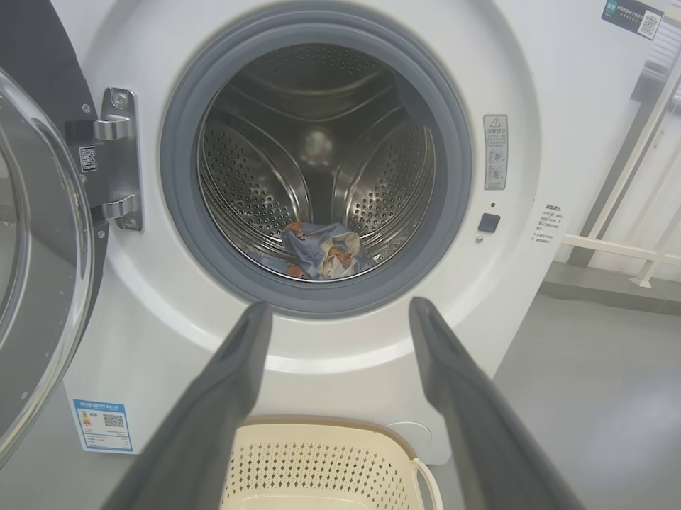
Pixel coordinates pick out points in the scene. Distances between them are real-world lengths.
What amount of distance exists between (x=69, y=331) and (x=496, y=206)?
391 millimetres

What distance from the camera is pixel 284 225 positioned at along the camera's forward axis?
23.53 inches

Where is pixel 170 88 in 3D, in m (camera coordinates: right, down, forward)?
(-0.149, -0.147, 0.300)

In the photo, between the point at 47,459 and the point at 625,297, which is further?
the point at 625,297

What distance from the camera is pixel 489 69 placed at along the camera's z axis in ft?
1.017

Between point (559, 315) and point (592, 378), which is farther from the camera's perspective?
point (559, 315)

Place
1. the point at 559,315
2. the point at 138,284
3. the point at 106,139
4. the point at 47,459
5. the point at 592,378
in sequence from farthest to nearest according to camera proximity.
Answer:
1. the point at 559,315
2. the point at 592,378
3. the point at 47,459
4. the point at 138,284
5. the point at 106,139

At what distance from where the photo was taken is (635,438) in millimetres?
703

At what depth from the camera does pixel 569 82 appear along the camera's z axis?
307 millimetres

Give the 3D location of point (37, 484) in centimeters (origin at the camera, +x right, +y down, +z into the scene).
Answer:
(-41.1, 31.4, 45.8)

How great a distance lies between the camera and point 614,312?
1211 millimetres

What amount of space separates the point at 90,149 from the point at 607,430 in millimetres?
1004

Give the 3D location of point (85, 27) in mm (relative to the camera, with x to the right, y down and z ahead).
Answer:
(-200, -178, 260)

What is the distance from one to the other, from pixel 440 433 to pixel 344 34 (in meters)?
0.545

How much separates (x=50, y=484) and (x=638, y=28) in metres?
0.869

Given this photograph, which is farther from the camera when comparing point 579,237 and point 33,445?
point 579,237

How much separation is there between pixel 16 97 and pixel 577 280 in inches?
60.30

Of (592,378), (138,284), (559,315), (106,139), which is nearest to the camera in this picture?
(106,139)

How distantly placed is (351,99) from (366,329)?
0.370 m

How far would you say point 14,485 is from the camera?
45.1cm

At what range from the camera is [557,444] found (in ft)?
2.159

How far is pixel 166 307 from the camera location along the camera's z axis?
0.397 m

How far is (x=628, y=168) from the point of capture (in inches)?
43.79
